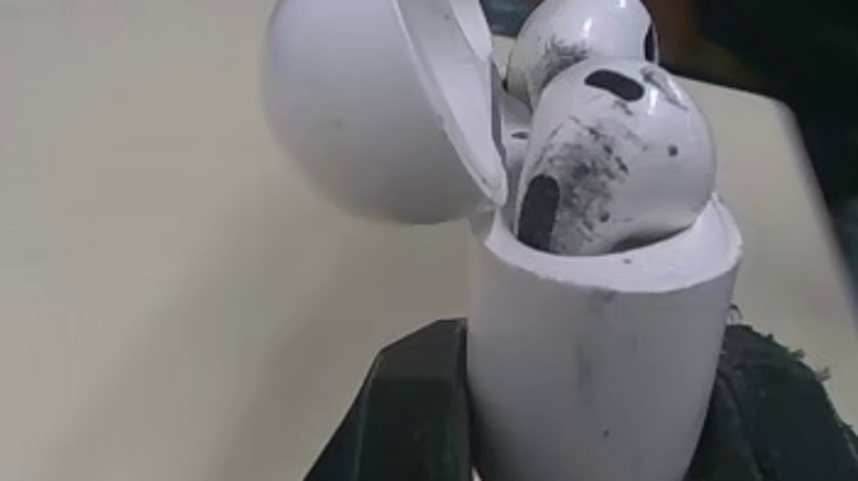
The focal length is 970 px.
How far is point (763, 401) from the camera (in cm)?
7.1
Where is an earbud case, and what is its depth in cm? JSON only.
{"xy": [597, 345], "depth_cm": 6.8}
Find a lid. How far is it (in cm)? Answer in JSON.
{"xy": [380, 76], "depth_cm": 6.6}
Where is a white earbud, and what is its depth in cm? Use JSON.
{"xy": [619, 167], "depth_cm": 6.7}
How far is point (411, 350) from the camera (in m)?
0.080
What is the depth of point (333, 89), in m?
0.067
